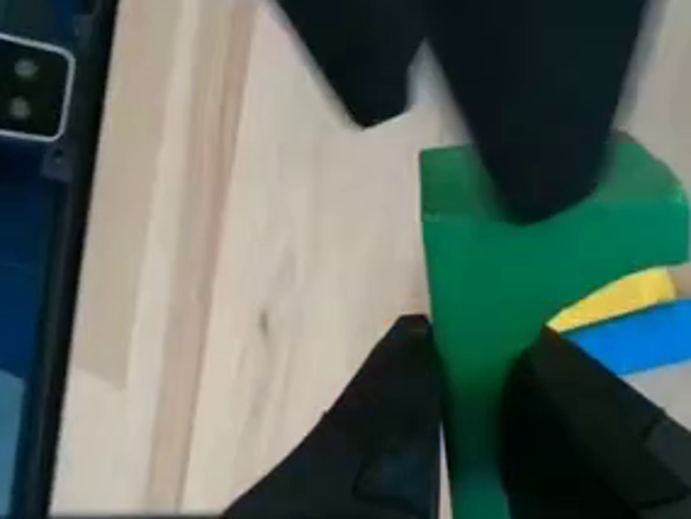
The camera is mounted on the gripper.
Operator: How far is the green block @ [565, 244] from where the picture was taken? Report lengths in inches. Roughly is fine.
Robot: Somewhere near 3 in.
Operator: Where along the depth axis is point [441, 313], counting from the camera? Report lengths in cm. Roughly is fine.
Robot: 9 cm from the camera.
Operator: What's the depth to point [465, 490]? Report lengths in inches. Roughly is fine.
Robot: Roughly 4 in.
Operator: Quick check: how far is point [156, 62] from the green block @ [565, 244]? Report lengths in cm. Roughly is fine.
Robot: Approximately 30 cm.
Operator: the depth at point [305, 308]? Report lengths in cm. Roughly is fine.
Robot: Estimated at 30 cm.
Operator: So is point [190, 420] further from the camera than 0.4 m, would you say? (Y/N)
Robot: N
